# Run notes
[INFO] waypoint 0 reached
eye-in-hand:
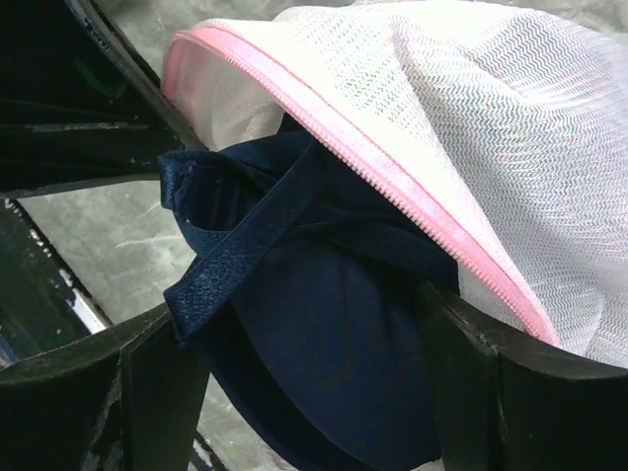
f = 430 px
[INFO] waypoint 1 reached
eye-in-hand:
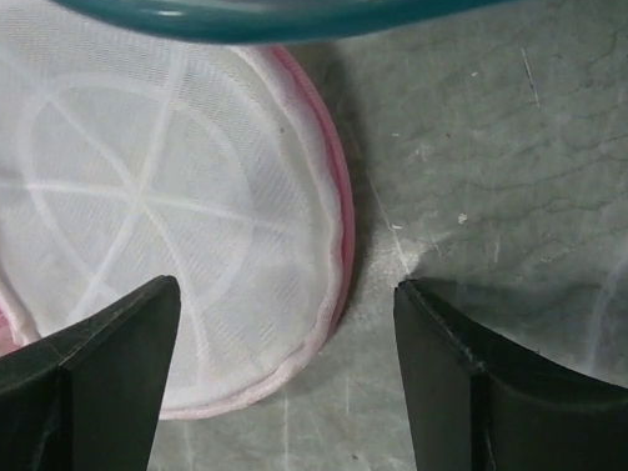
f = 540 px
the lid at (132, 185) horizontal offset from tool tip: 53 mm left
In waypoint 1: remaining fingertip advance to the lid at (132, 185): 44 mm
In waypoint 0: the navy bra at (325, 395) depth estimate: 131 mm
